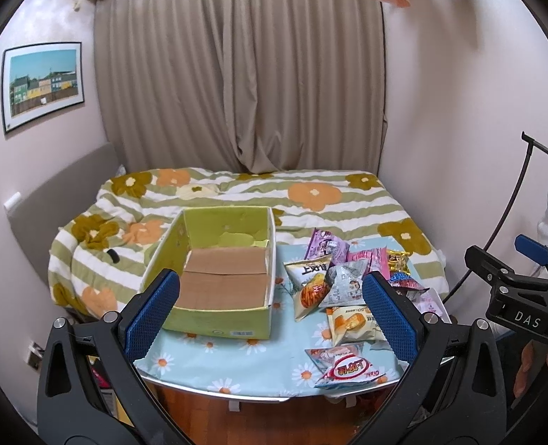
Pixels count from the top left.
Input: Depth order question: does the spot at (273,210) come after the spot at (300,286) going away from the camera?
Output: Yep.
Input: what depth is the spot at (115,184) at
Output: 1.047 m.
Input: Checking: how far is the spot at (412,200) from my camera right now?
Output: 1.071 m.
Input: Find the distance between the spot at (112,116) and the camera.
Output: 1.095 m.
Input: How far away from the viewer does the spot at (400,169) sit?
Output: 1.166 m.
